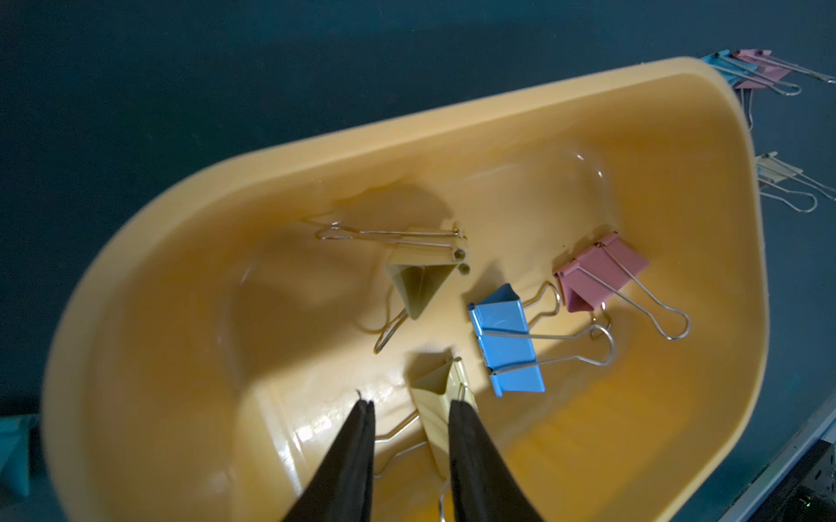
**up or down in the picture so the gripper points at the blue clip seen at (736, 71)**
up

**Which way is the pink clip seen at (584, 292) from the gripper, left or right?**
right

**How far do the fingertips need to slide left or right to match up with the blue clip seen at (736, 71), in centimetres? Just the number. Positive means right.**
+24.1

**How far must I push the gripper forward so the fingertips line up with the blue clip seen at (736, 71), in centimetres? Just the number.**
18.9

**Tell me how much farther the gripper must advance to line up with the pink clip seen at (584, 292). I need it in centimetres. Just the number.**
7.7

